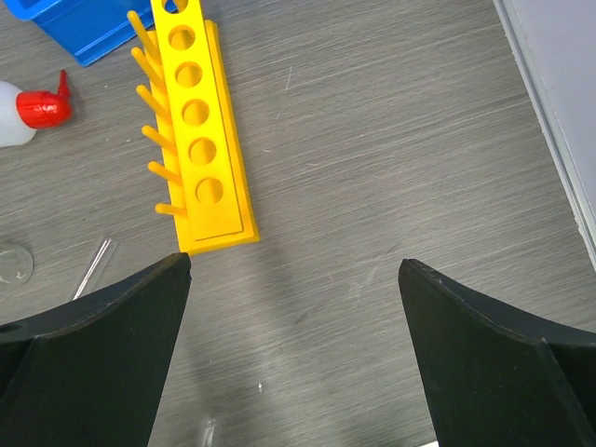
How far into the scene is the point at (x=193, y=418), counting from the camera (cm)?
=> 34.7 cm
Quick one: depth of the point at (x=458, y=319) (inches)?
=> 3.7 in
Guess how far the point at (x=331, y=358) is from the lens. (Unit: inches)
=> 13.9 in
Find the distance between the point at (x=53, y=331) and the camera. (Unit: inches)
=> 2.8 in
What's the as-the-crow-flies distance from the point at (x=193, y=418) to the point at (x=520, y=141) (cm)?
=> 42.9 cm
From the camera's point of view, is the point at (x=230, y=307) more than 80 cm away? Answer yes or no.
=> no
